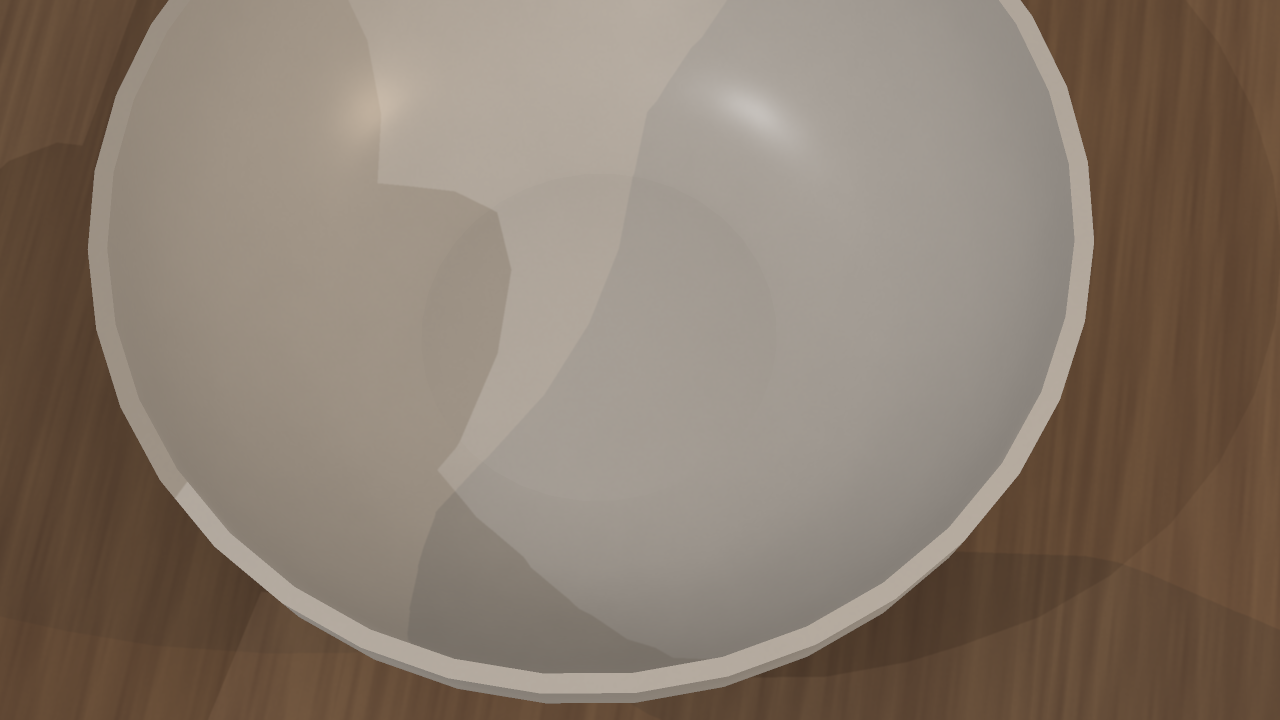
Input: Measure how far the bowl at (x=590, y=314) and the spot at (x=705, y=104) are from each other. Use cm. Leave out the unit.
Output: 4.4
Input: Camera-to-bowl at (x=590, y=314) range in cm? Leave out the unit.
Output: 44.2
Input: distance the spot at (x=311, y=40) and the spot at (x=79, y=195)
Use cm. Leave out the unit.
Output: 5.5
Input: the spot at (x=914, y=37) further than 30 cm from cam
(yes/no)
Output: Yes.
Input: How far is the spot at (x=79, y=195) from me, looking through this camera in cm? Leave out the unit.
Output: 45.6
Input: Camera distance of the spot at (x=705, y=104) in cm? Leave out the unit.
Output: 45.2
